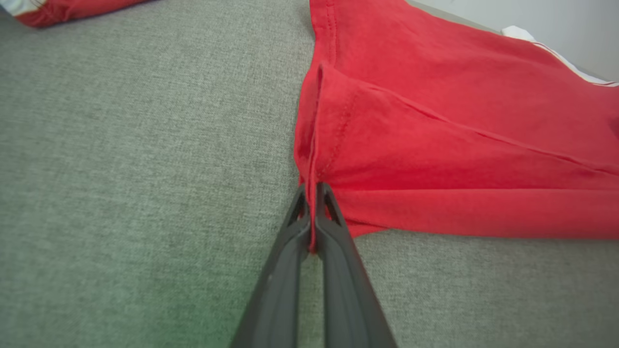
**Question:** How far is the surface at (x=515, y=54) from me, looking through this camera? Answer in a sentence.
**Answer:** From the lens, the surface at (x=515, y=54) is about 20.9 cm away.

**Question:** which one closer to camera, the surface at (x=55, y=80) or the surface at (x=242, y=38)? Answer in a sentence.
**Answer:** Looking at the surface at (x=55, y=80) and the surface at (x=242, y=38), what sits nearer the lens is the surface at (x=55, y=80).

**Question:** Roughly how far is the surface at (x=190, y=232) from the surface at (x=419, y=301) in the actual scene? Answer in a sentence.
**Answer:** The vector from the surface at (x=190, y=232) to the surface at (x=419, y=301) has a length of 9.8 cm.

**Question:** If I'm looking through this camera, how far away is the surface at (x=419, y=301)? Answer in a sentence.
**Answer:** The distance from the camera to the surface at (x=419, y=301) is 9.8 cm.

**Question:** From the camera, how far is the surface at (x=190, y=232)? Answer in a sentence.
**Answer:** The z-distance from the camera to the surface at (x=190, y=232) is 9.1 cm.

**Question:** how far apart the surface at (x=79, y=190) and the surface at (x=242, y=38)
Answer in a sentence.
**Answer:** A straight line from the surface at (x=79, y=190) to the surface at (x=242, y=38) would be 12.0 cm long.

**Question:** What distance separates the surface at (x=55, y=80) from the surface at (x=515, y=54)? Answer in a sentence.
**Answer:** The straight-line distance between the surface at (x=55, y=80) and the surface at (x=515, y=54) is 34.3 cm.

